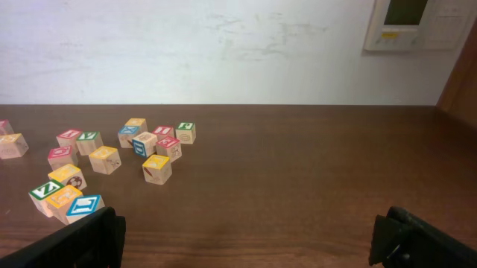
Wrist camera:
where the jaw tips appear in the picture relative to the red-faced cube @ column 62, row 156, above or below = below
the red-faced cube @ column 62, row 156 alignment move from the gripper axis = left by 27 cm; down by 11 cm
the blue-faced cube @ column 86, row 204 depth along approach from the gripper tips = 15 cm
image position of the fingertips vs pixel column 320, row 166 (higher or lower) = lower
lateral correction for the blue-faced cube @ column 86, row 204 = left
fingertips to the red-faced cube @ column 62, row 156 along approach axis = 24 cm
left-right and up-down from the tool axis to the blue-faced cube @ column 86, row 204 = left by 18 cm; down by 12 cm
